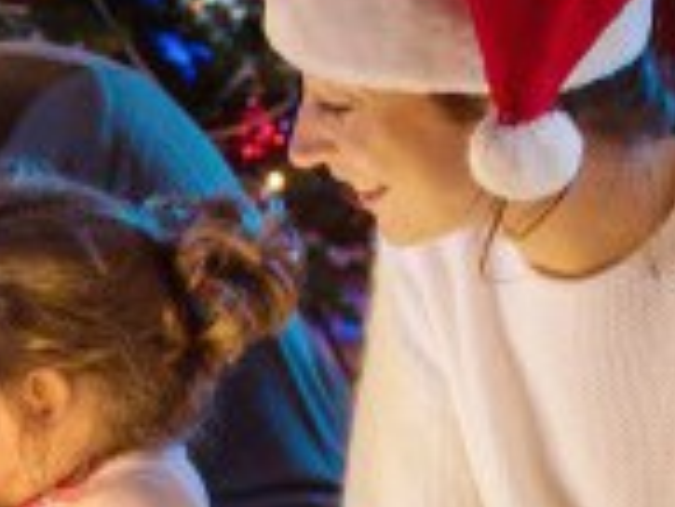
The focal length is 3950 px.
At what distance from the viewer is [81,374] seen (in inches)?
108

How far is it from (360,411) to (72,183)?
28 centimetres

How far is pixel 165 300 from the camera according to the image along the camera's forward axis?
2.76 m

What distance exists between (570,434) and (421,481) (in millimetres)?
143

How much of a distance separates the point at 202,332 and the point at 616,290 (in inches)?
13.3

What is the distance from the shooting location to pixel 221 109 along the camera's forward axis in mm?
4530

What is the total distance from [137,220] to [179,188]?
0.39 m

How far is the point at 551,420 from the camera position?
8.67 feet

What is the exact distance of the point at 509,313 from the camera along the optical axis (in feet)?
8.68

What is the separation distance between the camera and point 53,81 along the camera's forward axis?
10.6 feet

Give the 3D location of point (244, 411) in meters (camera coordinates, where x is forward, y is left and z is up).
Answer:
(3.15, 0.07, -0.13)

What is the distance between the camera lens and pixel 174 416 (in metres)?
2.78

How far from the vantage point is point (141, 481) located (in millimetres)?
2706

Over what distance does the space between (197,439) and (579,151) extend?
0.76 metres

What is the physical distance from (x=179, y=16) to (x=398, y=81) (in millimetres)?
2021

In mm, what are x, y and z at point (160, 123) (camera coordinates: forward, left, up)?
(3229, 144, 106)

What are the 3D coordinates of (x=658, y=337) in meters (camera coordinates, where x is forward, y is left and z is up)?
(2.57, -0.21, -0.05)

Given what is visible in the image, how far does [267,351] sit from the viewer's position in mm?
3179
